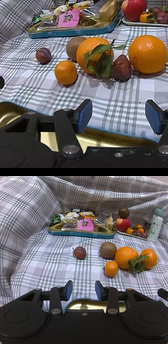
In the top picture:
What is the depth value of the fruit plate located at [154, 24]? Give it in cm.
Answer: ~39.1 cm.
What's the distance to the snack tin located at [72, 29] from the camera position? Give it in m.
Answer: ~0.444 m.
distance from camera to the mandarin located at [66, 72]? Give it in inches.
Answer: ~11.6 in.
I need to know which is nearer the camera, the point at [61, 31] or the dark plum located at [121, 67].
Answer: The dark plum located at [121, 67].
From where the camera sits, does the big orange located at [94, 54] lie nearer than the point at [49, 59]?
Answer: Yep.
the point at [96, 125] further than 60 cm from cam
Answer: Nope.
